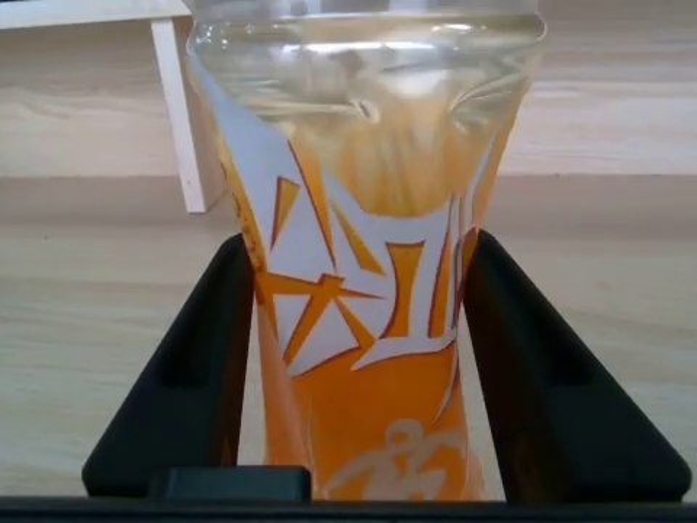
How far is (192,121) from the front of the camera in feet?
1.277

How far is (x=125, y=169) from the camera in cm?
50.1

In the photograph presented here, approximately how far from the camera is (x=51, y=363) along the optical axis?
0.238 m

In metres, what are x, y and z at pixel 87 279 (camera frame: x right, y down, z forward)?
(-0.177, 0.012, 0.312)

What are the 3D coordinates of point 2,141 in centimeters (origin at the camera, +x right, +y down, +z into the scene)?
(-39.3, -13.6, 51.3)

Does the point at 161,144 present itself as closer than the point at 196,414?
No

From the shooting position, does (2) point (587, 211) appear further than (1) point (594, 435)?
Yes

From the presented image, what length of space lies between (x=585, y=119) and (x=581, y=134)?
0.039 feet

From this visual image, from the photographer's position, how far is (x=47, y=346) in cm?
25.0

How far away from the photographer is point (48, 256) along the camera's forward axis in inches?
13.62

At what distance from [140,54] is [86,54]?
0.060 m

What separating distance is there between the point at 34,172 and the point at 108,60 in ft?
0.584

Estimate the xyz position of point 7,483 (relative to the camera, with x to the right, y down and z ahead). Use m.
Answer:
(-0.133, 0.087, 0.177)

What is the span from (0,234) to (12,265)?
73 millimetres

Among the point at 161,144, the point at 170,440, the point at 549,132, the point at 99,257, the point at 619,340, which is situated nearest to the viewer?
the point at 170,440

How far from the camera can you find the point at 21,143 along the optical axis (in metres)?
0.509

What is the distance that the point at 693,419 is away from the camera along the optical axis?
0.649 ft

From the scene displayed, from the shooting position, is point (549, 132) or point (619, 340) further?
point (549, 132)

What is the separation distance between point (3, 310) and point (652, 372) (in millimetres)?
361

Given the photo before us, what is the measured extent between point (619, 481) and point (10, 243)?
0.440m

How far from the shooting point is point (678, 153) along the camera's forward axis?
15.64 inches

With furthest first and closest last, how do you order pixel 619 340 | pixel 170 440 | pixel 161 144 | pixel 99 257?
pixel 161 144
pixel 99 257
pixel 619 340
pixel 170 440

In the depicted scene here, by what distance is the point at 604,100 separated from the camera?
0.384 m
